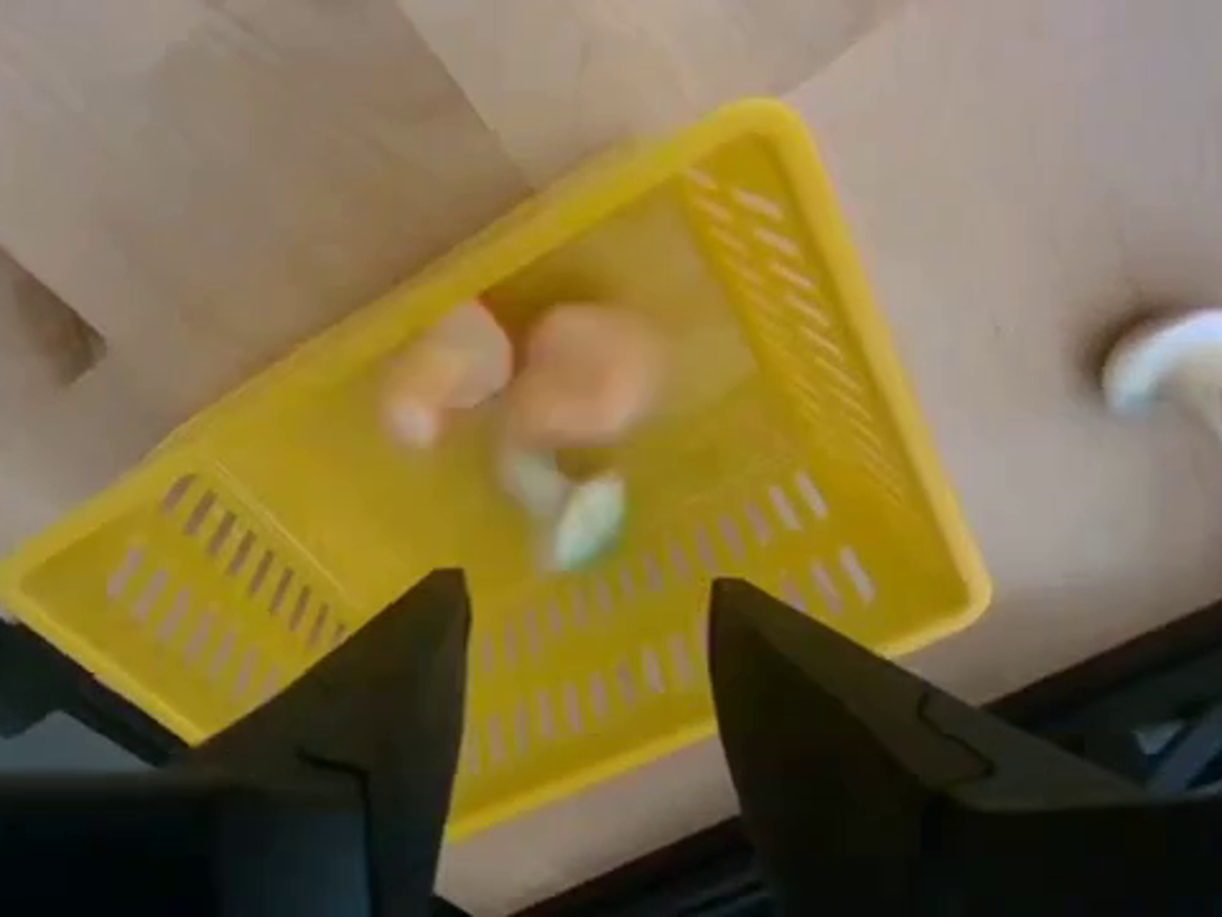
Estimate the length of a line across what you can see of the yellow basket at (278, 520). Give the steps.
True size ≈ 15.0 cm
Opposite edges: (102, 681), (890, 348)
Size in pixels = √((890 − 102)² + (681 − 348)²) = 855 px
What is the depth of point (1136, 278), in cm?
18.1
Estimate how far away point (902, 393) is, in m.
0.126
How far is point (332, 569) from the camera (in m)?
0.211
